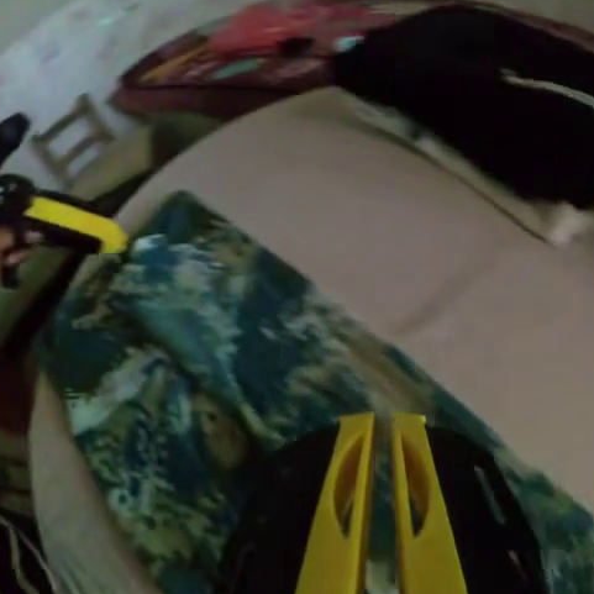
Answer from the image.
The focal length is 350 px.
[request] From the viewpoint of this shot, is the spot at (x=366, y=199) under 1100 mm away?
A: No B: Yes
[reply] B
[request] Going by depth from the camera, is the spot at (x=182, y=215) the nearer one relative to the spot at (x=564, y=505)?
A: Yes B: No
[reply] B
[request] Camera distance of the spot at (x=157, y=257)?
A: 443 mm B: 257 mm
[reply] A
